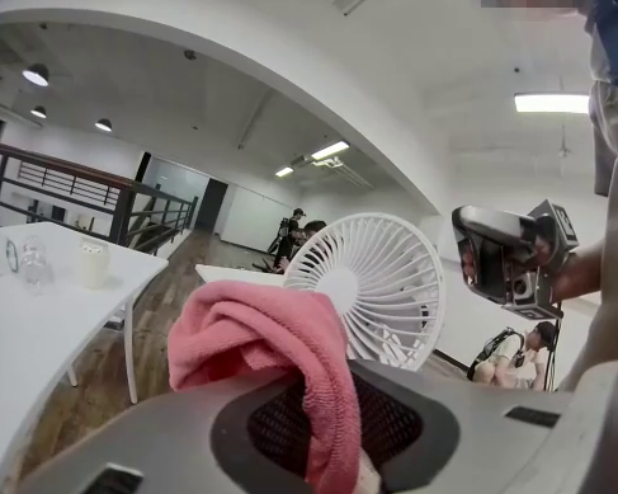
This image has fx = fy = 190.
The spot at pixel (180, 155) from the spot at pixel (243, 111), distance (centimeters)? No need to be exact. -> roughly 247 cm
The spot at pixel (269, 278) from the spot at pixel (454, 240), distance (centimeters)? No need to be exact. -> roughly 281 cm
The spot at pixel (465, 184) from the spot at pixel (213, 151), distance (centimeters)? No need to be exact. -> roughly 641 cm
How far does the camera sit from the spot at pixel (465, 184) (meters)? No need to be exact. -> It's roughly 2.37 m from the lens.
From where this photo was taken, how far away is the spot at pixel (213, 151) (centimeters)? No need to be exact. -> I'd estimate 532 cm.
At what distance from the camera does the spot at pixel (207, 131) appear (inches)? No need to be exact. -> Depth: 199 in.
